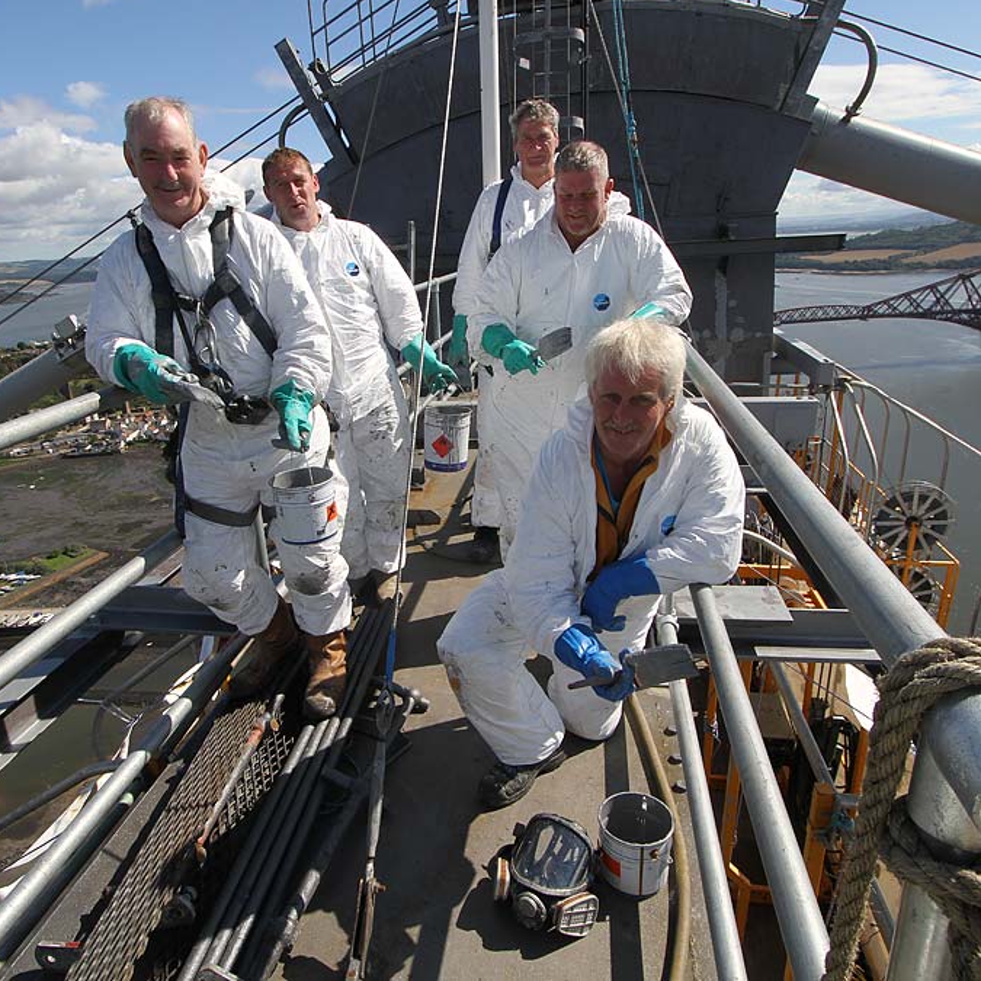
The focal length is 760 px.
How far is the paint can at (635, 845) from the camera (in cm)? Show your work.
Endpoints: (635, 791), (635, 898)
Actual size ≈ 31.0 cm
Apparent size = 898 - 791 = 107 px
Distance from the camera = focal length · actual size / apparent size = 760 · 31.0 / 107 = 220.2 cm
